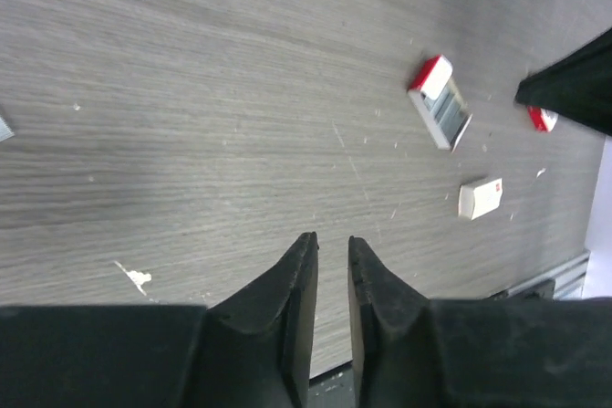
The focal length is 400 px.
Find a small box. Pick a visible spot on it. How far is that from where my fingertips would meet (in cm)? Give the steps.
Where the fingertips would meet: pixel (330, 238), depth ~ 14.9 cm
Small box: pixel (481, 193), depth ~ 38.0 cm
Forward = object depth - fingertip depth = 38.0 - 14.9 = 23.1 cm
Right of the fingertips ~ 14.1 cm
Down from the fingertips ~ -1.6 cm
Distance = sqrt(forward**2 + right**2 + down**2) = sqrt(23.1**2 + 14.1**2 + (-1.6)**2) = 27.1 cm
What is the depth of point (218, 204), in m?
0.212
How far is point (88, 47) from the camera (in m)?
0.159
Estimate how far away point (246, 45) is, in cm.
20.6
